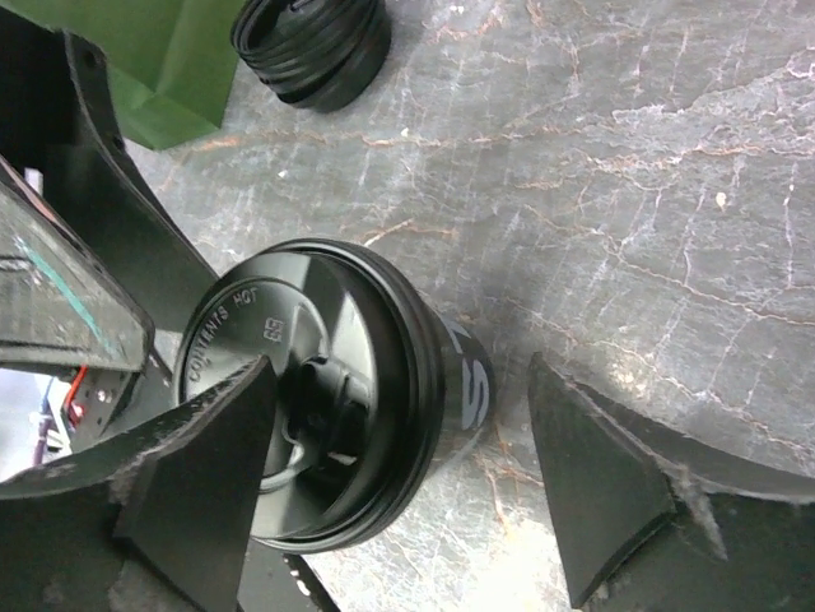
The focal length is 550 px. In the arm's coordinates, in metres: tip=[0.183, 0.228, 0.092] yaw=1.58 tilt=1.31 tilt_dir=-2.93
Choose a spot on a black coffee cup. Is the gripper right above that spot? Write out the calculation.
Black coffee cup: at (381, 366)
Going straight down, the gripper lands at: (401, 369)
Offset right in the picture ~ 0.005 m, ignoring height (the point only appears left of the landing spot because of the viewpoint)
Offset up in the picture ~ -0.002 m
Picture right, in the arm's axes = (cos(yaw), sin(yaw)) = (cos(1.58), sin(1.58)) = (-0.009, 1.000)
Picture up, in the arm's axes = (-sin(yaw), cos(yaw)) = (-1.000, -0.009)
Move = offset right * picture right + offset up * picture up = 0.005 * (-0.009, 1.000) + (-0.002) * (-1.000, -0.009) = (0.002, 0.005) m
Target = tip + move = (0.183, 0.228) + (0.002, 0.005) = (0.185, 0.233) m
Length of the move = sqrt(0.002**2 + 0.005**2) = 0.005 m
Lined up (within 0.02 m)? 0.005 < 0.02, so yes
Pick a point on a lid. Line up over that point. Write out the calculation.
Lid: at (292, 311)
Going straight down, the gripper lands at: (401, 369)
Offset right in the picture ~ -0.021 m
Offset up in the picture ~ 0.015 m
Picture right, in the arm's axes = (cos(yaw), sin(yaw)) = (cos(1.58), sin(1.58)) = (-0.009, 1.000)
Picture up, in the arm's axes = (-sin(yaw), cos(yaw)) = (-1.000, -0.009)
Move = offset right * picture right + offset up * picture up = -0.021 * (-0.009, 1.000) + 0.015 * (-1.000, -0.009) = (-0.015, -0.021) m
Target = tip + move = (0.183, 0.228) + (-0.015, -0.021) = (0.168, 0.207) m
Length of the move = sqrt((-0.015)**2 + (-0.021)**2) = 0.026 m
Lined up before the move (within 0.02 m)? 0.026 >= 0.02, so no
